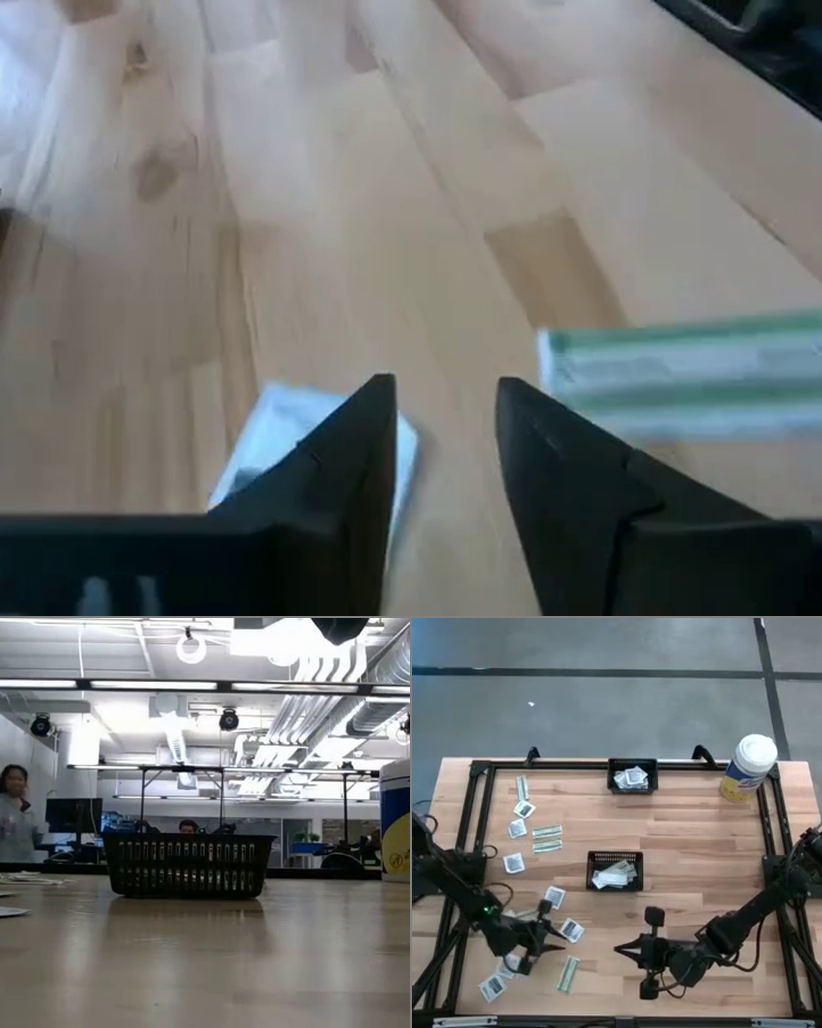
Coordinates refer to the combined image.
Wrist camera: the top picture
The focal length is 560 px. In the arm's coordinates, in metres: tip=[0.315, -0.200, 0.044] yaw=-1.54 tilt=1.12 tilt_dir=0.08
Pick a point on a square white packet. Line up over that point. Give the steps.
Square white packet: at (280, 418)
Spot straight below the gripper: (460, 489)
Offset right in the picture ~ -0.048 m
Offset up in the picture ~ 0.023 m
Picture right, in the arm's axes = (cos(yaw), sin(yaw)) = (cos(-1.54), sin(-1.54)) = (0.031, -1.000)
Picture up, in the arm's axes = (-sin(yaw), cos(yaw)) = (1.000, 0.031)
Move = offset right * picture right + offset up * picture up = -0.048 * (0.031, -1.000) + 0.023 * (1.000, 0.031) = (0.022, 0.049) m
Goal = tip + move = (0.315, -0.200) + (0.022, 0.049) = (0.337, -0.151) m
Distance to move = sqrt(0.022**2 + 0.049**2) = 0.054 m
Lined up before moving (within 0.02 m)? 0.054 >= 0.02, so no
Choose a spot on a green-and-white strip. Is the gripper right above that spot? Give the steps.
Green-and-white strip: at (729, 372)
Spot straight below the gripper: (460, 489)
Offset right in the picture ~ 0.071 m
Offset up in the picture ~ 0.026 m
Picture right, in the arm's axes = (cos(yaw), sin(yaw)) = (cos(-1.54), sin(-1.54)) = (0.031, -1.000)
Picture up, in the arm's axes = (-sin(yaw), cos(yaw)) = (1.000, 0.031)
Move = offset right * picture right + offset up * picture up = 0.071 * (0.031, -1.000) + 0.026 * (1.000, 0.031) = (0.028, -0.070) m
Goal = tip + move = (0.315, -0.200) + (0.028, -0.070) = (0.343, -0.270) m
Distance to move = sqrt(0.028**2 + (-0.070)**2) = 0.075 m
Lined up (within 0.02 m)? 0.075 >= 0.02, so no
